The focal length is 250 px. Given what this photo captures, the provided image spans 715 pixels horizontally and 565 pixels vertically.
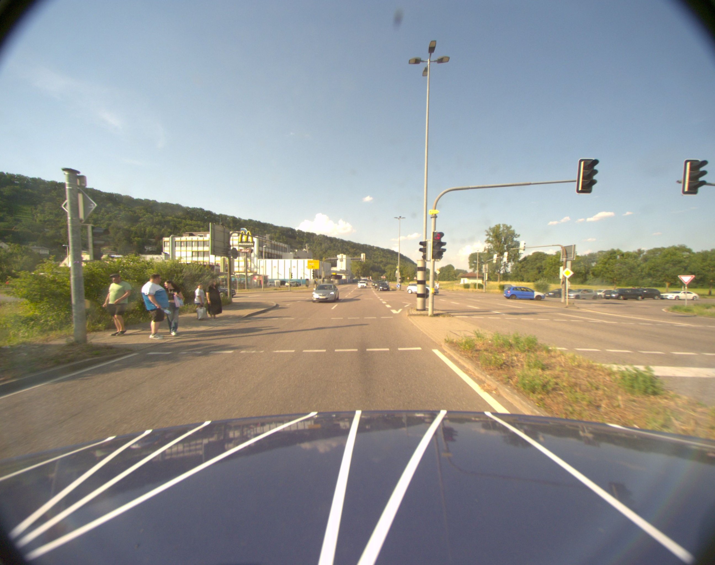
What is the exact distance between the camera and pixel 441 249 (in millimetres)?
9967

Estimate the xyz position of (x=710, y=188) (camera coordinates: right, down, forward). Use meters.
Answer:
(13.98, -3.85, 10.00)

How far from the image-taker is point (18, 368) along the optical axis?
4.57 metres

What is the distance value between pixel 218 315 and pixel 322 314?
4.74 meters

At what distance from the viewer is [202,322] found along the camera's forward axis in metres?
10.2

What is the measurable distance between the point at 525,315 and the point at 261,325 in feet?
41.8

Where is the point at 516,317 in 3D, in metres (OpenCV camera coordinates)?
(7.52, 1.54, 11.96)

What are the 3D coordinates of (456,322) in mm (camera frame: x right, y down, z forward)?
(3775, 1432, 9676)

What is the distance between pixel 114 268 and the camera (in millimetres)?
8999

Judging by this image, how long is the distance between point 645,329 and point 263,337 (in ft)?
47.6

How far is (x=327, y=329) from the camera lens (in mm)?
8981

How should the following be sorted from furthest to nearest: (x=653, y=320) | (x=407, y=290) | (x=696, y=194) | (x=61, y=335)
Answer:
(x=407, y=290) → (x=653, y=320) → (x=696, y=194) → (x=61, y=335)

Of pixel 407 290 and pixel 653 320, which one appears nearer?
pixel 653 320

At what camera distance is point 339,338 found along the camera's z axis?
7454 mm

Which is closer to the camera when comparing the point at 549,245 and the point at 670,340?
the point at 670,340

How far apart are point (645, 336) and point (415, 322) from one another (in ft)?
24.5

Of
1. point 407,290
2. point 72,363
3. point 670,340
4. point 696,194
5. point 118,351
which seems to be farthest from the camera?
point 407,290

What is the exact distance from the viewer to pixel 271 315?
1283 centimetres

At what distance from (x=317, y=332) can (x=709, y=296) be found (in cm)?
7474

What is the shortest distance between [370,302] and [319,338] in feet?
40.8

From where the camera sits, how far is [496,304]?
20.1 meters

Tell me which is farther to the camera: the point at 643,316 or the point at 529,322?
the point at 643,316

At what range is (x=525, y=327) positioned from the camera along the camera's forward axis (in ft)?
30.5
